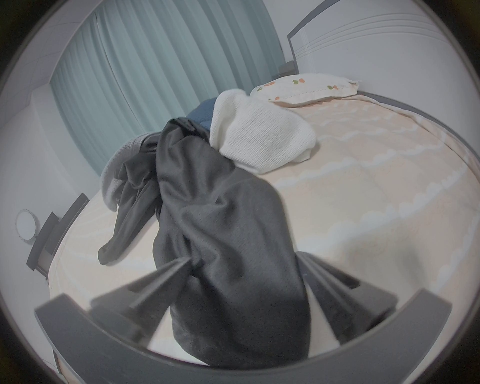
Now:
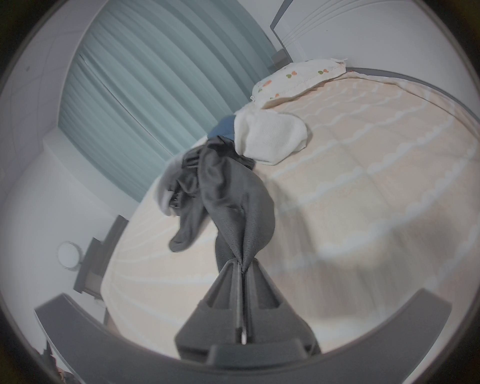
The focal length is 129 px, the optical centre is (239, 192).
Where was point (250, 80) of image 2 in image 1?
[250, 83]
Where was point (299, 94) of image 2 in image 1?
[301, 104]
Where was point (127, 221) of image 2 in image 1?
[88, 201]
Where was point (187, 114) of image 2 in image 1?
[176, 101]
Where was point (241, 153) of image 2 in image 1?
[217, 147]
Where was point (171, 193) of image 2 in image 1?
[119, 182]
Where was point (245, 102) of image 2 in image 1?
hidden
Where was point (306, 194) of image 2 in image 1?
[312, 236]
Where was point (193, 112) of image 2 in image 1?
[183, 101]
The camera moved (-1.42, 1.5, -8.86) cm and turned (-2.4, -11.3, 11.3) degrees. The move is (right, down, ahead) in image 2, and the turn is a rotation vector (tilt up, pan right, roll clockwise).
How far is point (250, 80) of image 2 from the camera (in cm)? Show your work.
Same point in image 1: (250, 83)
Lens distortion: too large to triangulate
Depth by eye ≈ 103.9 cm
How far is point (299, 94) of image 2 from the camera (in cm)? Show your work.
Same point in image 1: (301, 104)
Lens distortion: too large to triangulate
Depth by eye ≈ 39.8 cm
